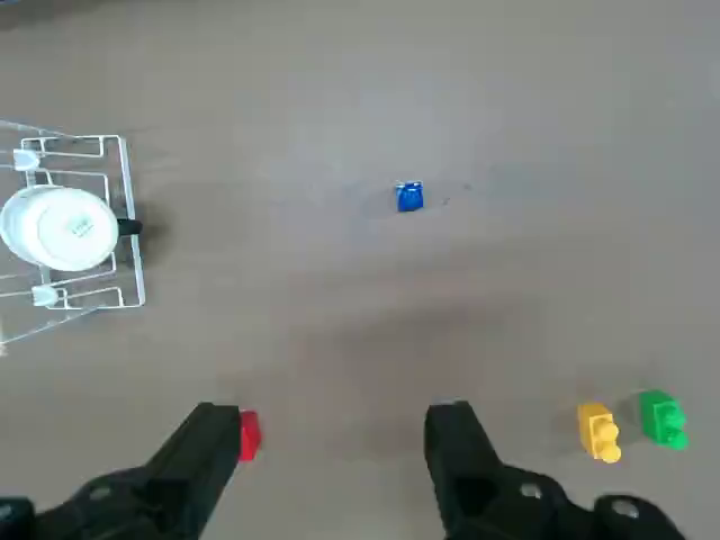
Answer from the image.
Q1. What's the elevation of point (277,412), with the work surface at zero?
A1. Its height is 0.0 cm.

